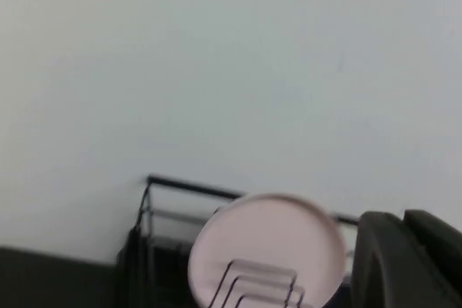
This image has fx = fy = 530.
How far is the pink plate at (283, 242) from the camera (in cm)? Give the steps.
Actual size ≈ 19.1 cm
Edge pixels: (189, 257), (344, 257)
Apparent size = 344 − 189 = 155 px
Distance from the camera = focal length × actual size ÷ apparent size = 530 × 19.1 ÷ 155 = 65.3 cm
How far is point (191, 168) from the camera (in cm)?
67.7
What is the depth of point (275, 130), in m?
0.66
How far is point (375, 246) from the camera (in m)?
0.10
